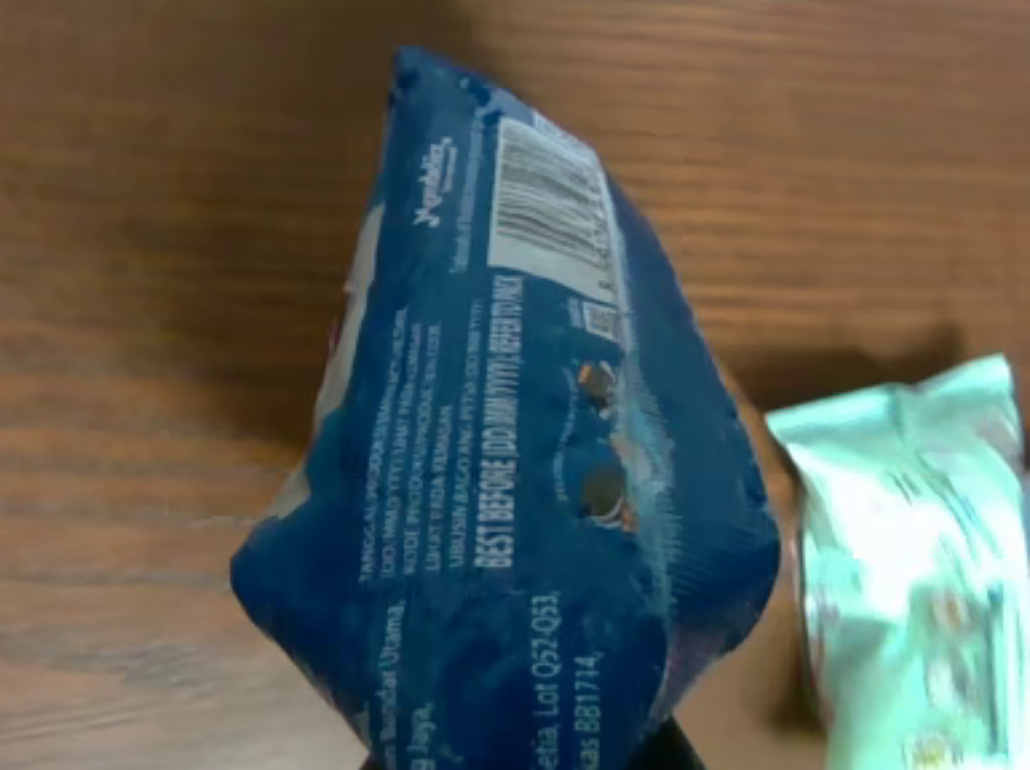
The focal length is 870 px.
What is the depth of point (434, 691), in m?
0.072
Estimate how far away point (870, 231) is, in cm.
25.3
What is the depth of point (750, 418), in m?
0.239
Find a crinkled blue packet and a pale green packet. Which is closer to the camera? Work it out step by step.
Crinkled blue packet: pixel (506, 562), depth ≈ 7.5 cm
Pale green packet: pixel (905, 453), depth ≈ 20.9 cm
Comparison: 7.5 < 20.9
Answer: crinkled blue packet
